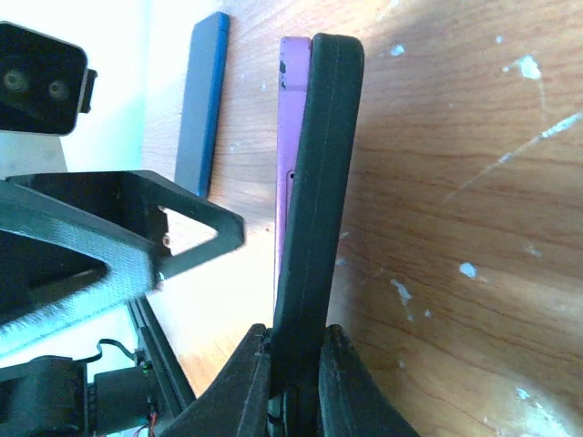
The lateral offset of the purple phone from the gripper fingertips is 0.001 metres left.
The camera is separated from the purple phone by 0.079 metres.
